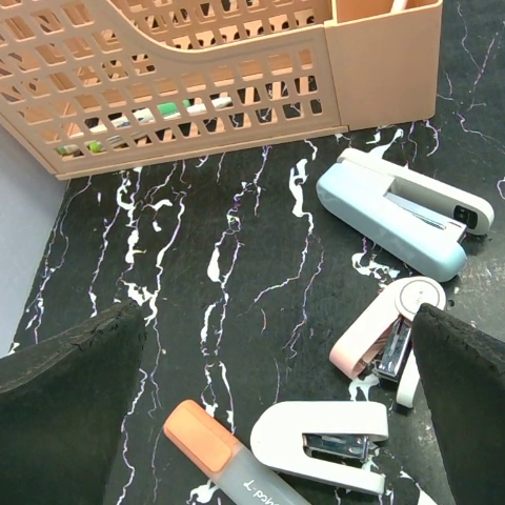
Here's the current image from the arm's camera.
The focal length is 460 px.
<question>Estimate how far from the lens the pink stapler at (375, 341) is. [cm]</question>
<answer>~23.9 cm</answer>
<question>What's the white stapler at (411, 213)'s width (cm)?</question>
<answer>~4.9 cm</answer>
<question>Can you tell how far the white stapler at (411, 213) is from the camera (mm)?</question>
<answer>~270 mm</answer>
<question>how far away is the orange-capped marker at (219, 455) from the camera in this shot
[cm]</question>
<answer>~23.2 cm</answer>
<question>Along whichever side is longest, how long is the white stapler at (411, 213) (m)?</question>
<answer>~0.092 m</answer>
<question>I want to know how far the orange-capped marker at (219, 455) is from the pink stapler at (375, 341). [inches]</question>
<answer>~3.9 in</answer>
